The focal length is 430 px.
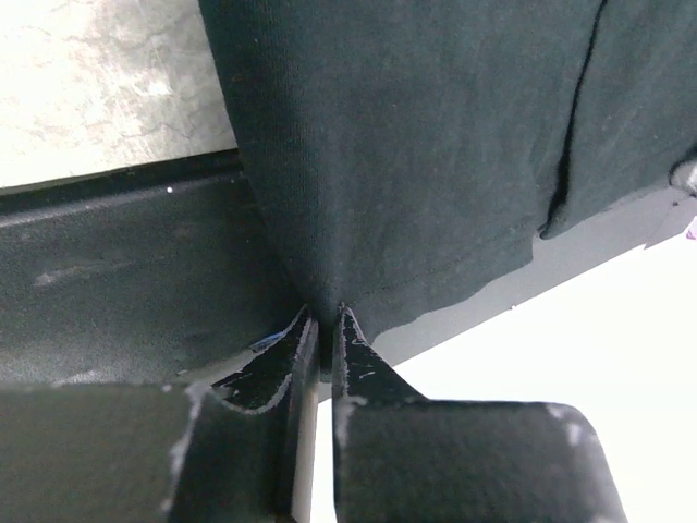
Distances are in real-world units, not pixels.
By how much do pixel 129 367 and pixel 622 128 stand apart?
211 mm

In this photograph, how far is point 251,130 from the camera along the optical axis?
0.102 meters

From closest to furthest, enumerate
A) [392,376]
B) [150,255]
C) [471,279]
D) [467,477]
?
[467,477]
[392,376]
[150,255]
[471,279]

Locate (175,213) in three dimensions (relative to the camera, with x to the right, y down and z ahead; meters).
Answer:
(-0.043, -0.013, 0.107)

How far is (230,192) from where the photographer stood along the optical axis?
11.1 centimetres

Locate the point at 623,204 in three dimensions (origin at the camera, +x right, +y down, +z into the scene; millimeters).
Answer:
(163, -35, 249)

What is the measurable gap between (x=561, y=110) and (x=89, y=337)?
0.175m

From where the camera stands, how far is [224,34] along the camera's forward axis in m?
0.087

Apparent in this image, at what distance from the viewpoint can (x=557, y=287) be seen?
26.8 cm

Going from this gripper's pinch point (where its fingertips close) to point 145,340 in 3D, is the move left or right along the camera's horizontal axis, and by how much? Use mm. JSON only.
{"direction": "left", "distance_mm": 52}

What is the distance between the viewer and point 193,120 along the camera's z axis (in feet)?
0.320

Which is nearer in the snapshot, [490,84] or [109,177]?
[109,177]

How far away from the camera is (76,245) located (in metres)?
0.098

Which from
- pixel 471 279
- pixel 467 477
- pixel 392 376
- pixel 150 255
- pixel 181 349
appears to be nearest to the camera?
pixel 467 477

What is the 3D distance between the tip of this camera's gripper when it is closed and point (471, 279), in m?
0.073

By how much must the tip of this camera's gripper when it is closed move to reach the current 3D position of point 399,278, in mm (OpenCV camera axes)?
(26, -12, 11)

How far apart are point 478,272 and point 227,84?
0.135m

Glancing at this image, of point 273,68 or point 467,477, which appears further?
point 273,68

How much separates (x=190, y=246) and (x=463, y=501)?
0.330 ft

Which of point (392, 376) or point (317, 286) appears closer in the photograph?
point (392, 376)

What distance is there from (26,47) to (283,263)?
79 millimetres

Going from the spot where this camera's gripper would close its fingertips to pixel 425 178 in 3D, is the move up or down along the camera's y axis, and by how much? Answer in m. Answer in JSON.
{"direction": "up", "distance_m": 0.046}

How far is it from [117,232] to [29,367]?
0.142 feet

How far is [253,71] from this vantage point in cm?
9.3

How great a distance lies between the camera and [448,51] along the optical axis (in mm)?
116

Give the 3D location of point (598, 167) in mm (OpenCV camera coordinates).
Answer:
(112, -43, 188)

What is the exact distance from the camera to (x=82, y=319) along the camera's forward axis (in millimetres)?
109
